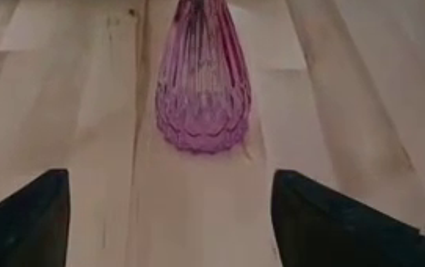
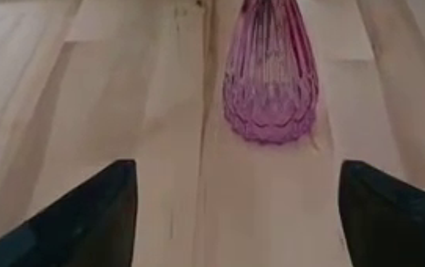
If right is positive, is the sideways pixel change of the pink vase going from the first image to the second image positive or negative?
Positive
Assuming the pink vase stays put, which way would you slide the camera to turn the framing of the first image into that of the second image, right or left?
Left
